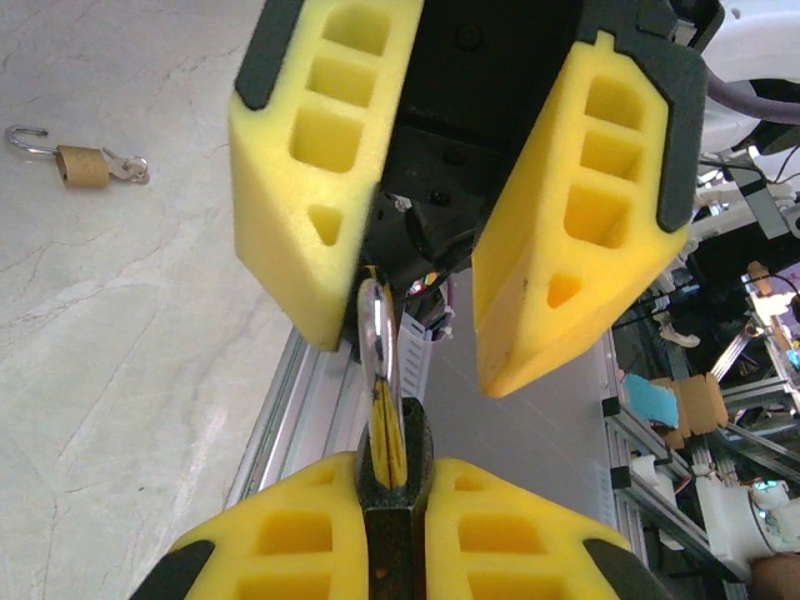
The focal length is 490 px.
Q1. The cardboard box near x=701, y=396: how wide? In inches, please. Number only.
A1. 8.2

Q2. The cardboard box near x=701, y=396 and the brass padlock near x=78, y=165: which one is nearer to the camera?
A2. brass padlock

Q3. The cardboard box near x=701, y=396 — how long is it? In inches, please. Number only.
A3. 13.5

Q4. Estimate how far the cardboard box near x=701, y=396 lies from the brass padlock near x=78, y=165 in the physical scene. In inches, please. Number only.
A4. 131.9

